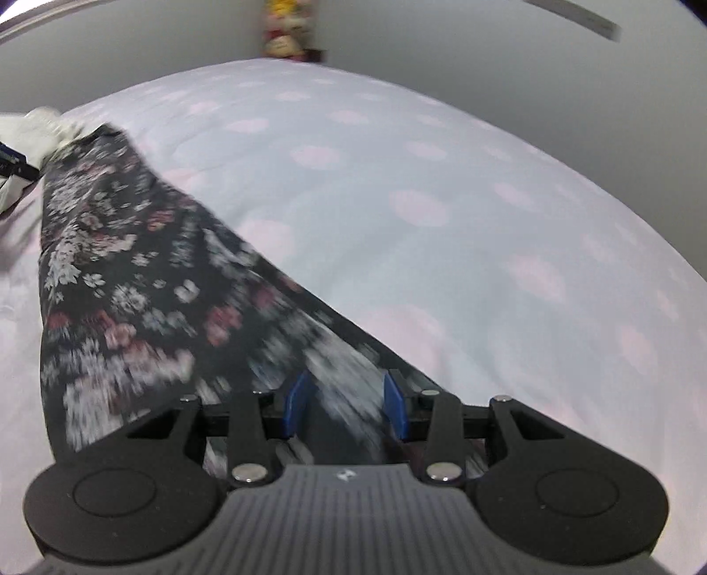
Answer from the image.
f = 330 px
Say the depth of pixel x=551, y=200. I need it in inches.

17.2 inches

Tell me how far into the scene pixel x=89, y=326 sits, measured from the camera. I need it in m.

0.190 meters

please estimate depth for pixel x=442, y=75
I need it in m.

1.044 meters

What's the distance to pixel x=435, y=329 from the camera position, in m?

0.238 meters

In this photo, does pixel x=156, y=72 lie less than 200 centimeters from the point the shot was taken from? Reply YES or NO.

YES

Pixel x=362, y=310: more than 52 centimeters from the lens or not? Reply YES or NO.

NO

